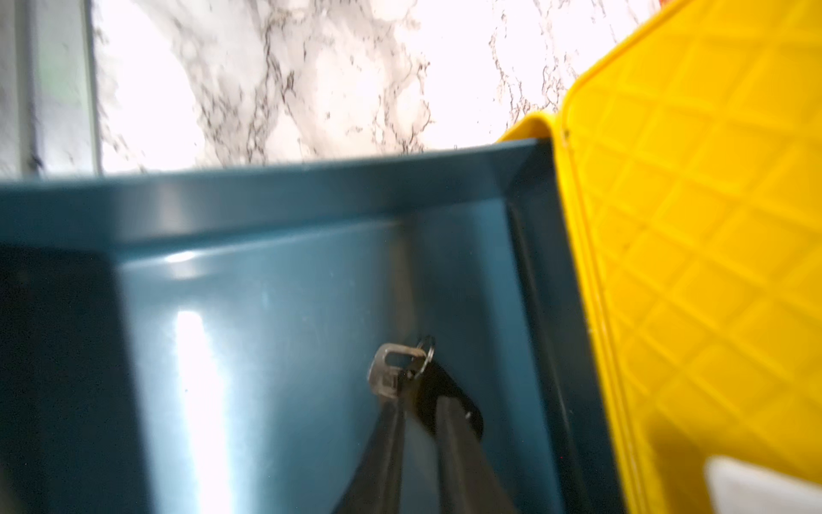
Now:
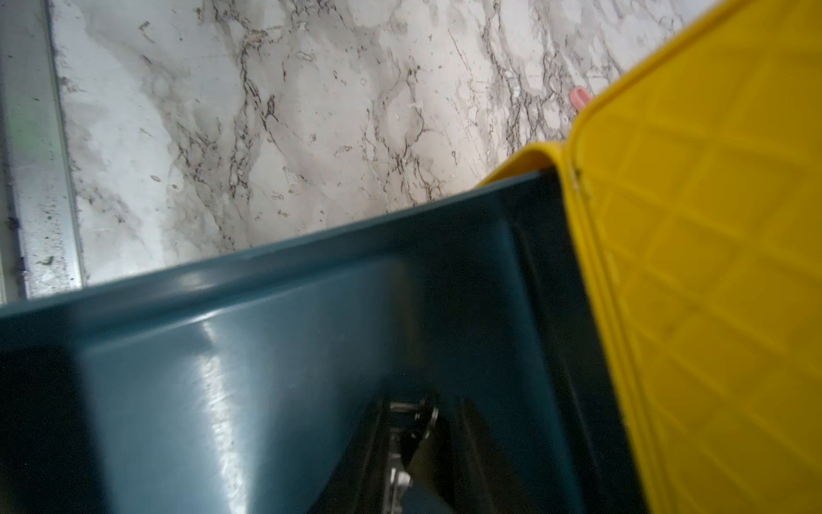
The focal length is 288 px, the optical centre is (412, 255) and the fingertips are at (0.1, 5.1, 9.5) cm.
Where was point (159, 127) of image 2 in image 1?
[185, 87]
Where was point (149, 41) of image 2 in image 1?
[181, 6]
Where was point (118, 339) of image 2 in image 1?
[150, 259]
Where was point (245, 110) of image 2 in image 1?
[266, 82]
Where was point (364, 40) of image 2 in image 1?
[381, 32]
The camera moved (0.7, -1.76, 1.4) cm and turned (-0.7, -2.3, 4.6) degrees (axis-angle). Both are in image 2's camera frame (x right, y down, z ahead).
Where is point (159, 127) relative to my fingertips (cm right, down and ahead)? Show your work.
In image 1: (185, 87)
Lens distortion: small, but non-square pixels can throw off triangulation
Depth ~ 16.4 cm
Right of the camera ~ -14.5 cm
Down from the camera ~ -6.8 cm
Offset = (right, down, depth) - fingertips = (-14.5, -6.8, 16.4) - (0.1, 5.1, 9.5) = (-14.6, -11.9, 6.9) cm
Would closing now pinch that exact spot? no
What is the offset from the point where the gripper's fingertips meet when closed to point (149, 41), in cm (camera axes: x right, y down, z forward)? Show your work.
In image 1: (181, 6)
Lens distortion: small
Without the rotation = (181, 6) rotated by (0.7, 2.3, -4.6) degrees = (179, 26)
Parallax in x = 179 - 149 = 30 px
Pixels from centre = 179 - 412 = -233 px
Depth = (focal length * move right - pixels from centre * move ahead) / parallax = (288 * 0.7 - (-233) * 1.4) / 30 = (201.6 - (-326.2)) / 30 = 527.8 / 30 = 17.6 cm
Right of the camera ~ -16.2 cm
Down from the camera ~ -12.2 cm
Offset = (right, down, depth) - fingertips = (-16.2, -12.2, 17.6) - (0.1, 5.1, 9.5) = (-16.3, -17.3, 8.1) cm
Would closing now pinch that exact spot? no
